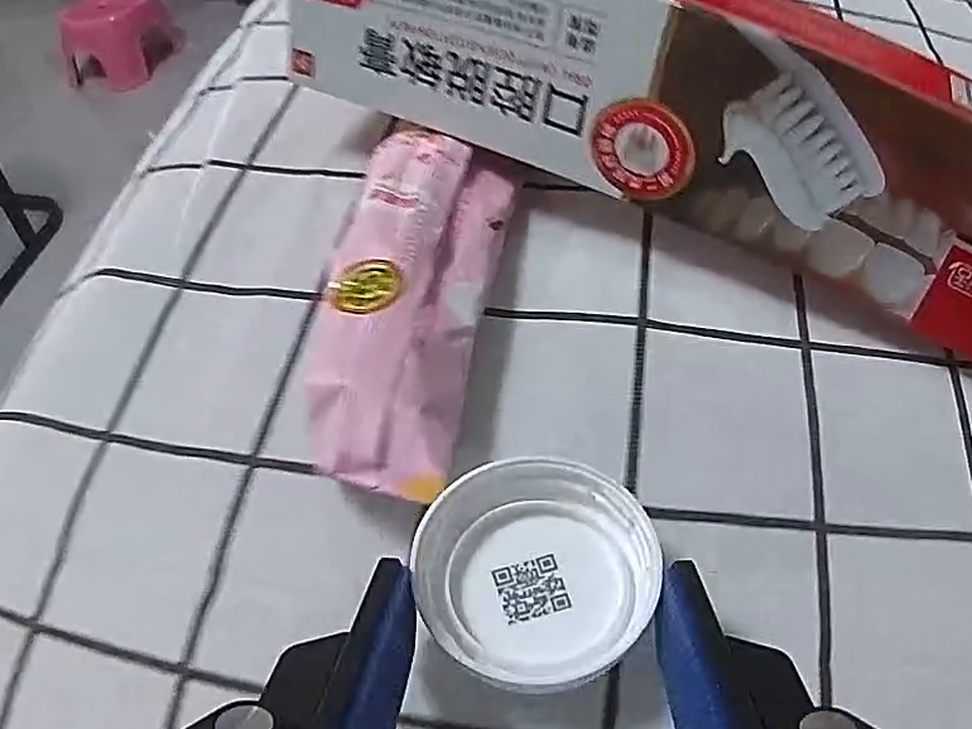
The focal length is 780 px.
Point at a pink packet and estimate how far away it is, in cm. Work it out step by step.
Location: (410, 313)
Endpoints: (322, 293), (477, 331)
Size in the image = sqrt((477 - 322)^2 + (331 - 293)^2) = 160 px
Physical size ≈ 3.3 cm
Distance = focal length * physical size / size in the image = 780 * 3.3 / 160 = 16.1 cm
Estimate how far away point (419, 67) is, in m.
0.180
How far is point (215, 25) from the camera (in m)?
1.781
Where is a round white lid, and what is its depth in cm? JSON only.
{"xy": [537, 590], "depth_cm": 12.7}
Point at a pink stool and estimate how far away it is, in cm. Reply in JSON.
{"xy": [116, 29], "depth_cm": 150.7}
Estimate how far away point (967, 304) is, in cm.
15.3
